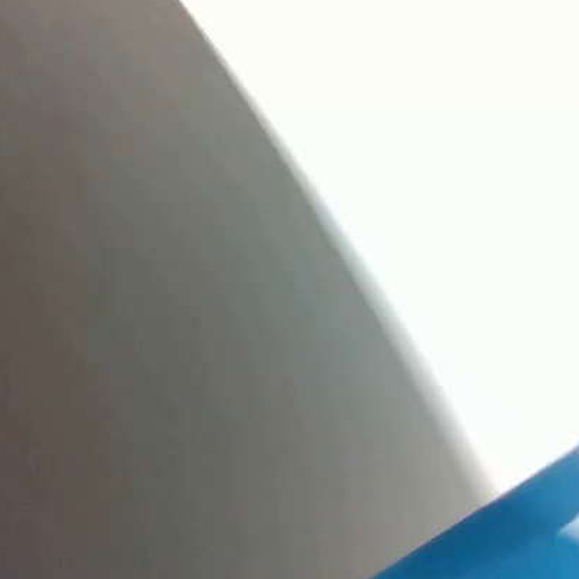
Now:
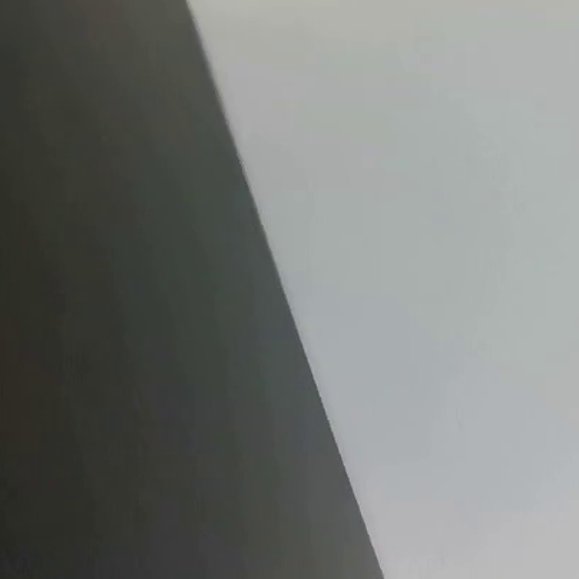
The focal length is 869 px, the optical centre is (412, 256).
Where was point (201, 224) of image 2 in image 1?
[192, 130]
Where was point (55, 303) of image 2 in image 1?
[42, 237]
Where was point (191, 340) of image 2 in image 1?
[206, 248]
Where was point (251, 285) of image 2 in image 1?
[262, 183]
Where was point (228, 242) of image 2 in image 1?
[227, 144]
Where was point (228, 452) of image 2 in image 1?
[270, 348]
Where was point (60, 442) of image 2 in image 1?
[81, 371]
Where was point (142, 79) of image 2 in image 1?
out of view
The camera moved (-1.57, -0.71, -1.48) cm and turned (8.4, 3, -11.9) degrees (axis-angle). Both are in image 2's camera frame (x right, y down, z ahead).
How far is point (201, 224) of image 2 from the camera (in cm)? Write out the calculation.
In image 1: (192, 130)
Lens distortion: small
Corrected for the turn = (192, 130) rotated by (-8.4, -3, 11.9) degrees = (164, 209)
Shift in x = 164 - 201 = -37 px
Pixels from centre = 164 - 412 = -248 px
Depth = (focal length * move right - pixels from centre * move ahead) / shift = (869 * (-1.57) - (-248) * (-1.48)) / (-37) = (-1364.33 - 367.04) / (-37) = -1731.37 / (-37) = 46.8 cm
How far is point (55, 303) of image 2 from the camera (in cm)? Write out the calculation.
In image 1: (42, 237)
Lens distortion: small
Corrected for the turn = (42, 237) rotated by (-8.4, -3, 11.9) degrees = (-14, 282)
Shift in x = -14 - 55 = -69 px
Pixels from centre = -14 - 412 = -426 px
Depth = (focal length * move right - pixels from centre * move ahead) / shift = (869 * (-1.57) - (-426) * (-1.48)) / (-69) = (-1364.33 - 630.48) / (-69) = -1994.81 / (-69) = 28.9 cm
